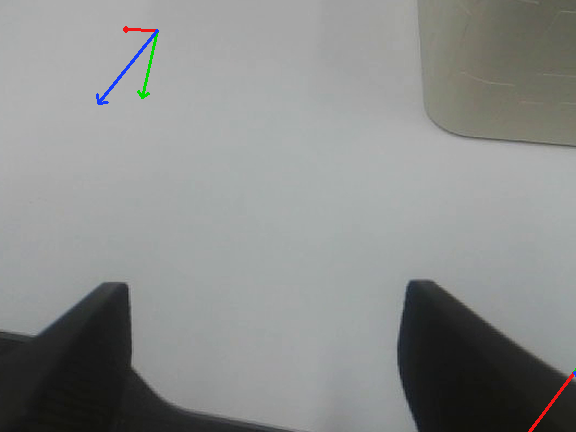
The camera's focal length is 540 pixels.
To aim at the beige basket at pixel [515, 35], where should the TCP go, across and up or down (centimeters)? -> Centering the claw on the beige basket at pixel [515, 35] means moving it 15.0cm right and 3.7cm up.
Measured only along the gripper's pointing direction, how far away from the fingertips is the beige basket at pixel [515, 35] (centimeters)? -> The approach depth from the fingertips to the beige basket at pixel [515, 35] is about 22.2cm.
